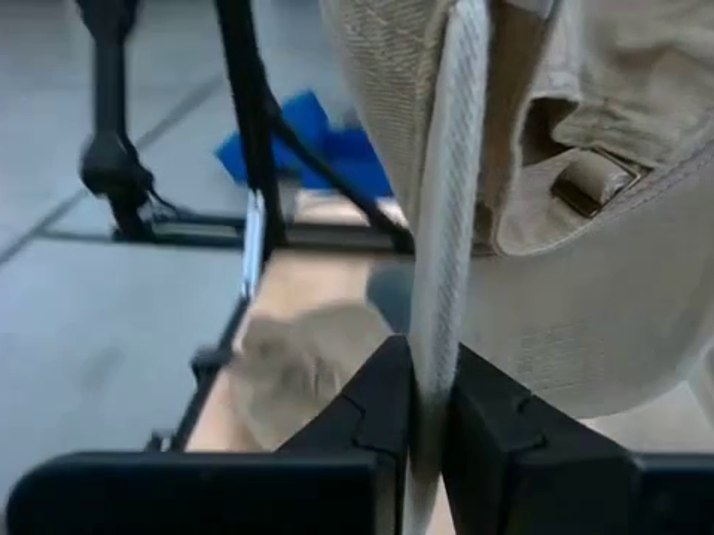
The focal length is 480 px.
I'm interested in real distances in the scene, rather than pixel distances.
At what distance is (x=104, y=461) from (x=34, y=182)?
10.324 ft

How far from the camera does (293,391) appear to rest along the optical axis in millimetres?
546

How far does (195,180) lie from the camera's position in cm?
251.9

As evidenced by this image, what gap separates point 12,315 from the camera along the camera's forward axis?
1.83 m

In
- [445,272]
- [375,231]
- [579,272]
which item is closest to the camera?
[445,272]

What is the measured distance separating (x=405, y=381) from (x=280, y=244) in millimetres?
720

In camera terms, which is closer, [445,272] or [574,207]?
[445,272]

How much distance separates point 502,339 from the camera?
0.529 ft

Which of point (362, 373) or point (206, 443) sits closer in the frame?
point (362, 373)

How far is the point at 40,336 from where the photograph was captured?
1.75 meters

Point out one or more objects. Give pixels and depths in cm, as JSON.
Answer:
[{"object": "hat", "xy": [635, 283], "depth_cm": 16.3}]

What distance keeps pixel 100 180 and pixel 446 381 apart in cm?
75.3

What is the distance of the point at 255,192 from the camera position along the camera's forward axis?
0.71m

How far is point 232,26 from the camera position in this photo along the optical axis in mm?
578

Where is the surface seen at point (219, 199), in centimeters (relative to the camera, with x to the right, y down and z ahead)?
(-66.8, -32.9, 235.9)

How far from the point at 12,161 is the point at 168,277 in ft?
5.36

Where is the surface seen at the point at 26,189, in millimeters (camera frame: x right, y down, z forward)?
(-1754, -414, 2570)

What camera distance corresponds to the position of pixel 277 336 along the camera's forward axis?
54.9 centimetres
